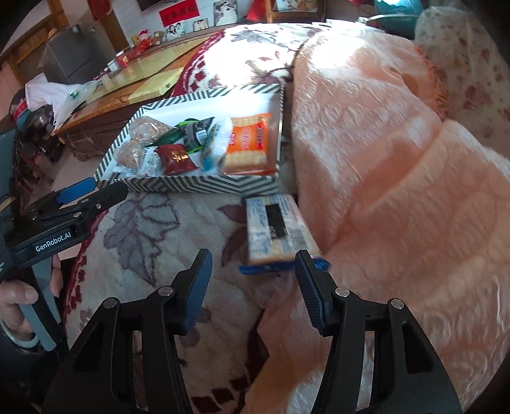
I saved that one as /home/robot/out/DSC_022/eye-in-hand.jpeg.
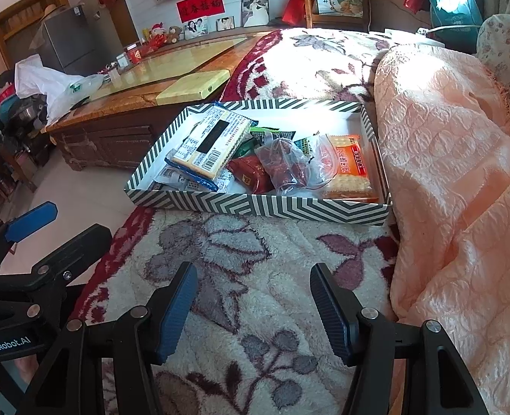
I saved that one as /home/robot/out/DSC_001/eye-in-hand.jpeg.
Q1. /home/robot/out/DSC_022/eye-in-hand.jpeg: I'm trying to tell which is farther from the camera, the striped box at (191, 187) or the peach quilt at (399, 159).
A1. striped box

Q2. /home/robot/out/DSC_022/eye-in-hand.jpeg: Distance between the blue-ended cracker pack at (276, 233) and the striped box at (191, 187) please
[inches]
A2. 5.0

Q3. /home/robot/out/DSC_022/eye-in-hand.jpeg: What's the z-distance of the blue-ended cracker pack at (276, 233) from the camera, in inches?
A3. 6.6

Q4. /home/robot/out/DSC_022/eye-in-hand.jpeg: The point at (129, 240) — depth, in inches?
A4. 9.1

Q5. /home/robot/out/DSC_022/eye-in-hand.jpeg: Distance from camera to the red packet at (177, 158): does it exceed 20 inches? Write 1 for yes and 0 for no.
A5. 0

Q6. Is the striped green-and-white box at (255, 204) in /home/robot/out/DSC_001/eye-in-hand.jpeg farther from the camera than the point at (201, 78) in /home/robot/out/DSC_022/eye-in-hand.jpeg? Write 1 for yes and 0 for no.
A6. 0

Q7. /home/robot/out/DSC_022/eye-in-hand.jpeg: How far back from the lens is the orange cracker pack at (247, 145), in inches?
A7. 9.7

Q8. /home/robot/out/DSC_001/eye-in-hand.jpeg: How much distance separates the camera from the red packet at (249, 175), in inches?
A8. 10.2

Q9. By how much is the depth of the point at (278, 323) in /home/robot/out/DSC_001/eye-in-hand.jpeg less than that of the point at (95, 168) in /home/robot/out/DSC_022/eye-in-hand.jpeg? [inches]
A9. 34.5

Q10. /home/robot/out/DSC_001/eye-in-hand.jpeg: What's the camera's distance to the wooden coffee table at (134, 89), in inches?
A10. 27.3

